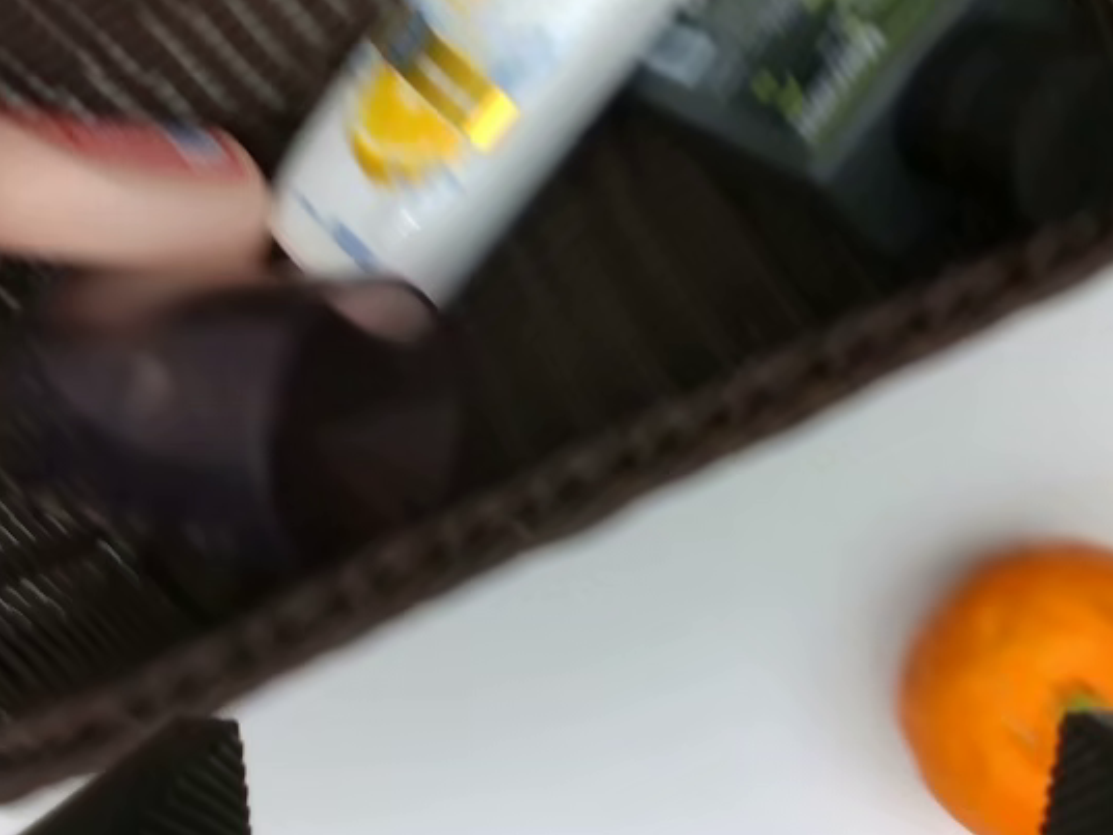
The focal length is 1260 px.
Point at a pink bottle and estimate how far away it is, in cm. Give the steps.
Pixel: (121, 197)
Endpoints: (93, 266), (110, 122)
Span in pixels = sqrt((110 - 93)^2 + (266 - 122)^2) = 145 px
Real span ≈ 3.6 cm
Distance from the camera = focal length * real span / span in pixels = 1260 * 3.6 / 145 = 31.3 cm
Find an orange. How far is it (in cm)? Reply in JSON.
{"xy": [1051, 628], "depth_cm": 27.5}
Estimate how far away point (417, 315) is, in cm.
31.1
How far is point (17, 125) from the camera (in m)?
0.288
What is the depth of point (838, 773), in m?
0.320
